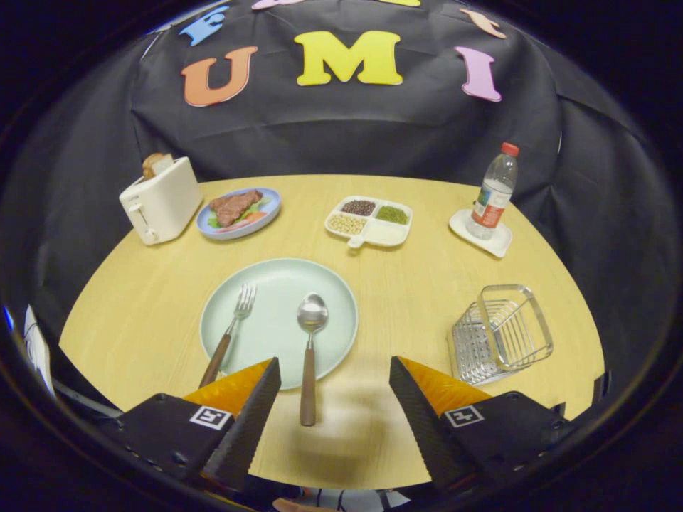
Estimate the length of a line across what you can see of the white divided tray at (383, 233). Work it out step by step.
Physical span ≈ 16.2 cm
Edges: (327, 215), (408, 231)
Apparent span = √((408 - 327)² + (231 - 215)²) = 83 px
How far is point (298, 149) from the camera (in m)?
0.71
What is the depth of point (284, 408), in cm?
18.9
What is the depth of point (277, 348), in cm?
24.8
